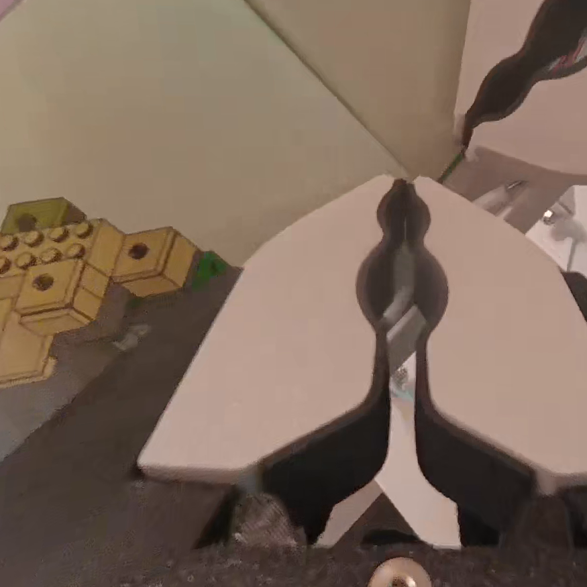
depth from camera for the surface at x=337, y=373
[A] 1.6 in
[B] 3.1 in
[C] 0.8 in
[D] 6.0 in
B

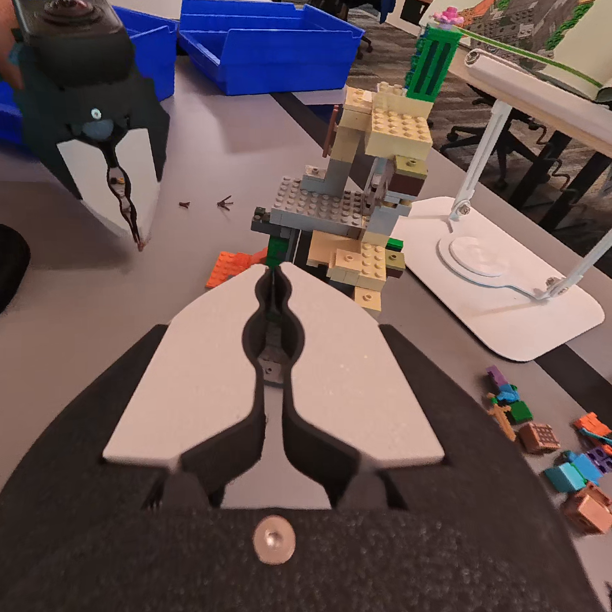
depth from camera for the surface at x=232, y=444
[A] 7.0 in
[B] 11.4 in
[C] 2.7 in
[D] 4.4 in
C

